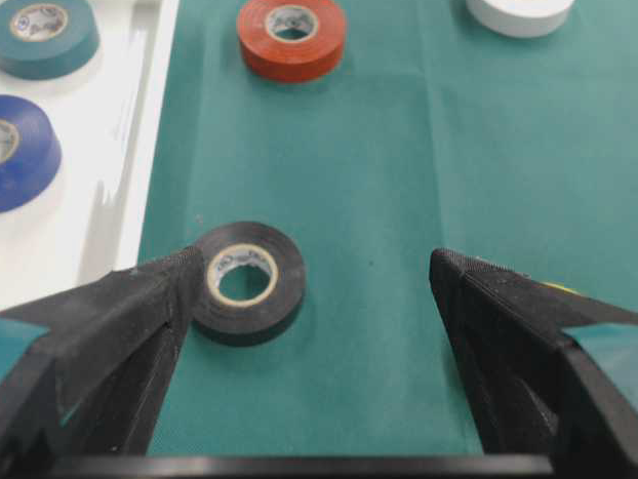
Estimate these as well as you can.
I need to know which is nearer the camera, the spot at pixel column 537, row 83 or the black roll @ column 246, row 280.
The black roll @ column 246, row 280 is closest.
Give me the depth of the spot at pixel column 26, row 447.
9 centimetres.
Which object lies further away from the lens, the spot at pixel column 141, row 14 or the spot at pixel column 43, row 266?
My answer is the spot at pixel column 141, row 14.
Camera distance of the spot at pixel column 381, row 74?
About 44 centimetres.
Camera distance of the spot at pixel column 298, row 209?
Estimated at 38 centimetres.
distance the black roll @ column 246, row 280 and the spot at pixel column 141, row 14
Looks like 23 centimetres.
